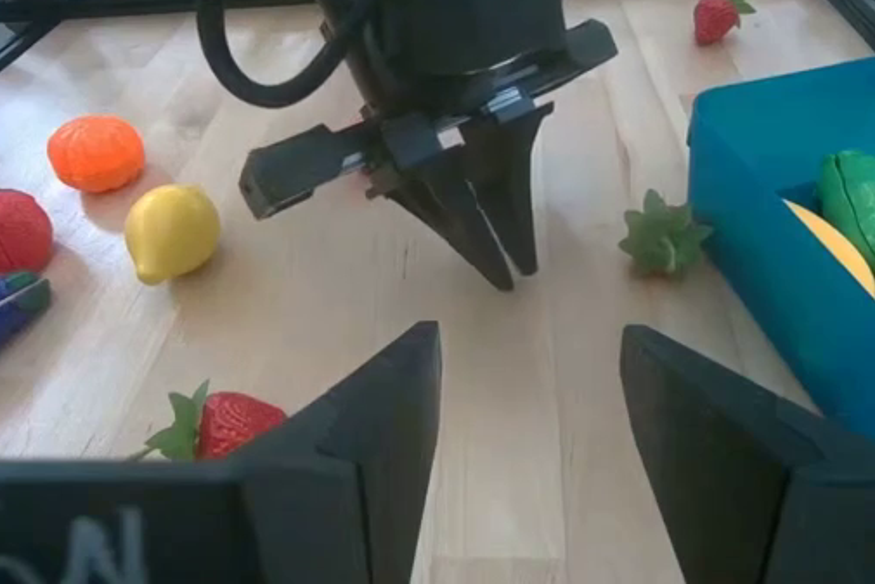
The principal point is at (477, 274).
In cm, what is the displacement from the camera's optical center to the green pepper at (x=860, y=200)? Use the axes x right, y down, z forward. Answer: (17.9, -3.2, 26.0)
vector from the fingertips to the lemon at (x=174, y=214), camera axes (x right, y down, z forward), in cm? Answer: (-16.2, -4.6, 17.4)
